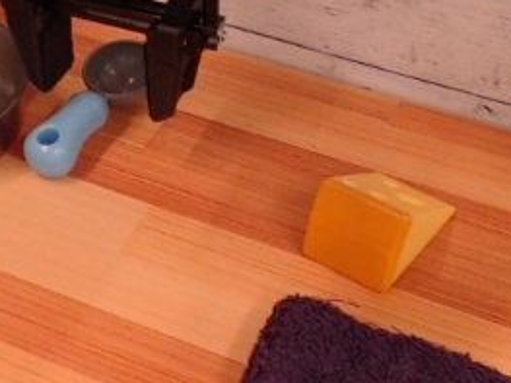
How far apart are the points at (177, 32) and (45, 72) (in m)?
0.077
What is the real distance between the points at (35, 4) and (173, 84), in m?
0.065
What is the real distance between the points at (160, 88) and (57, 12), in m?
0.060
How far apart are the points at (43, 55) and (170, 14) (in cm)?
6.8
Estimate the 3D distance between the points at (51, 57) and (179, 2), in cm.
7.5
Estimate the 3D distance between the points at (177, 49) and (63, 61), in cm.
7.8
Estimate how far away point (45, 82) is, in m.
0.508
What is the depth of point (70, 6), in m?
0.479
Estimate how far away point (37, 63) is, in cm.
49.8
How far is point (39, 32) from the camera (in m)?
0.489
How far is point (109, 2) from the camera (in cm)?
47.1
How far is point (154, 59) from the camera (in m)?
0.467
